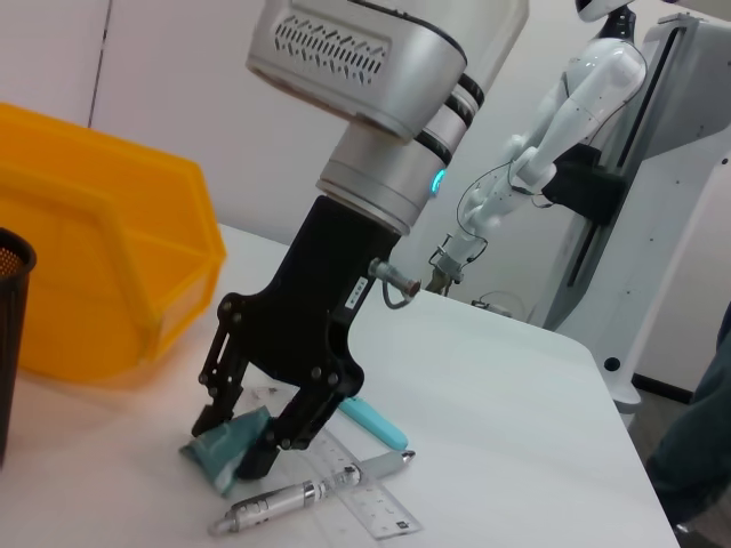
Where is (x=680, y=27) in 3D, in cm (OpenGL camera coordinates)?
(80.8, 62.6, -176.1)

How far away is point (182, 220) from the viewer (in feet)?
1.623

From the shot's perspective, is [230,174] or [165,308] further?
[230,174]

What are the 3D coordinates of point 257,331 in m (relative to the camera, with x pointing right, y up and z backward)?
(-0.050, -0.028, -0.350)

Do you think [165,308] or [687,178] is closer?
[165,308]

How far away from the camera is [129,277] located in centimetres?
37.6

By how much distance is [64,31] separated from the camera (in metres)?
0.707

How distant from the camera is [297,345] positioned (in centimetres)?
34.1

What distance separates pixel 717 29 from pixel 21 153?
172.6cm

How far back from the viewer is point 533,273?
94.57 inches

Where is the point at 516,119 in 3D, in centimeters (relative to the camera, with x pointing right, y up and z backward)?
(52.0, 51.7, -228.7)

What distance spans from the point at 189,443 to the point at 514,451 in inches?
8.96

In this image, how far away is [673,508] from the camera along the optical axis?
141.8 centimetres

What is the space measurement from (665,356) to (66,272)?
2657 millimetres

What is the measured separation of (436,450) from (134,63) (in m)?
0.534

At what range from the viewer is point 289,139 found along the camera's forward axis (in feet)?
2.512

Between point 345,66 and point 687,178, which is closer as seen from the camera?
point 345,66

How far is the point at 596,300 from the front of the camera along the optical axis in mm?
1922

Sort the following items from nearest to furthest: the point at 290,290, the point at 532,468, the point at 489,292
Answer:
the point at 290,290 < the point at 532,468 < the point at 489,292

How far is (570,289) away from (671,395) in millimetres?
1022

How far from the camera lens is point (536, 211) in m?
2.353

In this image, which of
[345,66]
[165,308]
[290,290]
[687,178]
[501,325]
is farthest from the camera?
[687,178]

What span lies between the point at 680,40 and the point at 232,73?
1.435 meters
